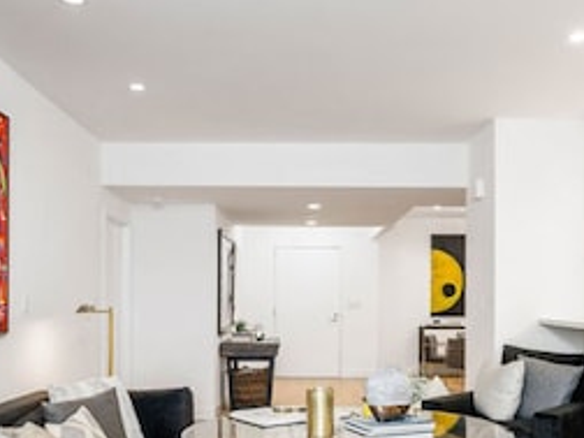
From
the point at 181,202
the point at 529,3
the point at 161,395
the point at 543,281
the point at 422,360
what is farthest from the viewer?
the point at 422,360

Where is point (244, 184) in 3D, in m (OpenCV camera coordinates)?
(-0.38, -0.26, 5.91)

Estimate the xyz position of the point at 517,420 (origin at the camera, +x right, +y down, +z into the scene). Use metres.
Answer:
(1.38, 1.23, 4.24)

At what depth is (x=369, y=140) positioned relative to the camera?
5779mm

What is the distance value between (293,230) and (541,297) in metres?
5.95

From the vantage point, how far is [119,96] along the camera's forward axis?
463 cm

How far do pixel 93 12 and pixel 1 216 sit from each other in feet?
3.71

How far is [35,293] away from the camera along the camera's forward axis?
4.27 metres

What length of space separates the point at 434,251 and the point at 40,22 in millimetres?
7851

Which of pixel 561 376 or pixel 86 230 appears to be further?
pixel 86 230

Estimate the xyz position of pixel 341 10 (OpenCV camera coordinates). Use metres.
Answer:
(0.22, -0.90, 3.30)

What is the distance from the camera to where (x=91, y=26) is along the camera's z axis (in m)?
3.51

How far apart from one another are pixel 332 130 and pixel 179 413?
2.47 metres

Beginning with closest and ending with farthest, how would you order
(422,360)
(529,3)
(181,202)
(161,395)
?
(529,3)
(161,395)
(181,202)
(422,360)

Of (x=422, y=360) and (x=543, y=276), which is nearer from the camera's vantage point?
(x=543, y=276)

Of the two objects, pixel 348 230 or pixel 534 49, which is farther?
pixel 348 230

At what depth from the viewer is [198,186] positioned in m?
5.97

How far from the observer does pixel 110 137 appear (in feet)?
18.9

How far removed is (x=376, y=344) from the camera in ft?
34.1

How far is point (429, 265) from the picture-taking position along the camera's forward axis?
10438 millimetres

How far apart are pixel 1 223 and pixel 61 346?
127 cm

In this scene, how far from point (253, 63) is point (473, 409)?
256 cm

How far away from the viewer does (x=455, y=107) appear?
4830 millimetres
